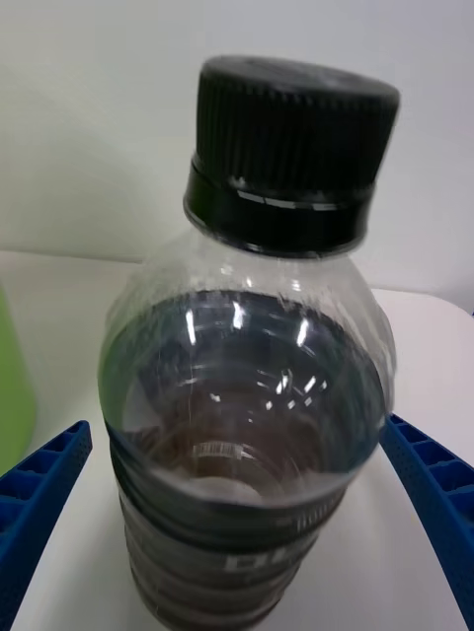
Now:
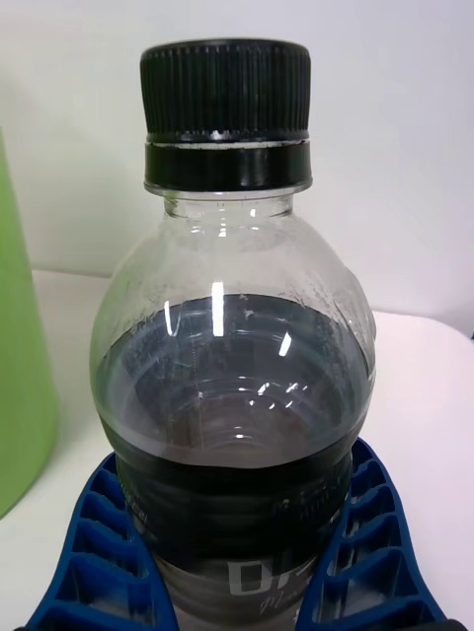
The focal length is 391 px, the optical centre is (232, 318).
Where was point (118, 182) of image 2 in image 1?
[94, 151]
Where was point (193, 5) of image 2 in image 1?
out of view
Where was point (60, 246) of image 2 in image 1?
[34, 224]
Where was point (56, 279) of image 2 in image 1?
[32, 259]
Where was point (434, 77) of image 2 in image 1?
[441, 22]
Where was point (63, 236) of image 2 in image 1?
[37, 212]
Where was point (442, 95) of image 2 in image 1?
[450, 44]
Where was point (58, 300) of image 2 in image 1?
[34, 281]
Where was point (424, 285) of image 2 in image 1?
[424, 259]
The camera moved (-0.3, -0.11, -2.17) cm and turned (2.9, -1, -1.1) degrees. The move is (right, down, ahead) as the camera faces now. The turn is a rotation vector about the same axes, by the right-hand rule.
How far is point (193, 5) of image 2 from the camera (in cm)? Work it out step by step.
Same point in image 1: out of view, so can't triangulate
Depth ≈ 24.8 cm
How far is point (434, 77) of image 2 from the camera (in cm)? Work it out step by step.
Same point in image 1: (441, 22)
Lens distortion: too large to triangulate
Depth ≈ 26.9 cm
